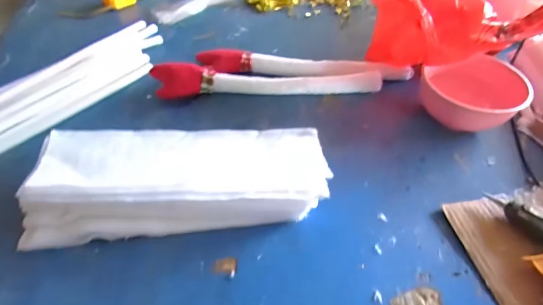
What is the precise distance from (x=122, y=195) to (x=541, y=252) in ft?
1.572

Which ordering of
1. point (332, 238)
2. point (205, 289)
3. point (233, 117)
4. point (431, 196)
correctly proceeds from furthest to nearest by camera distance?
point (233, 117), point (431, 196), point (332, 238), point (205, 289)

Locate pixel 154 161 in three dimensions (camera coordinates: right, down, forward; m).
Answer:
(-0.142, 0.011, 0.396)

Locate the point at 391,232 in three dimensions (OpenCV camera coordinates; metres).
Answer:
(0.150, 0.100, 0.408)

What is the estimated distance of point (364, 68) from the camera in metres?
0.576

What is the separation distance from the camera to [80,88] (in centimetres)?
57.7

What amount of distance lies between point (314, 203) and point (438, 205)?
0.569ft

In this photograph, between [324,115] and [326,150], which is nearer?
[326,150]

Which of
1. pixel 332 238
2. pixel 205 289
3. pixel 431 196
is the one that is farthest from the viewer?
pixel 431 196

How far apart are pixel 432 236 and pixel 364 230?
0.084 meters

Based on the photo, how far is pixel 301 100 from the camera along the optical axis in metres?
0.572

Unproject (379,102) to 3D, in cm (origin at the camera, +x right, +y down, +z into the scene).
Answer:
(18.8, -8.7, 56.7)

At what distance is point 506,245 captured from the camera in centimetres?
38.6

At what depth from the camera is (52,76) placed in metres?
0.577

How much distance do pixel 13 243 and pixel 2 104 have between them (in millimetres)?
246

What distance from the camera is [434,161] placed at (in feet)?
1.581

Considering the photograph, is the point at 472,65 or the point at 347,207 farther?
the point at 472,65

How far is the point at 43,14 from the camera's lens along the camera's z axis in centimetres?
72.9

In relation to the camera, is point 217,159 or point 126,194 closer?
point 126,194

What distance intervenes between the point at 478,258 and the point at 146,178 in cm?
39.7

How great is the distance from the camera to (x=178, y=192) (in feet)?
1.222

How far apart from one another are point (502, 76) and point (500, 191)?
20.6cm

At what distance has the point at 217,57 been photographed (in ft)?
1.916
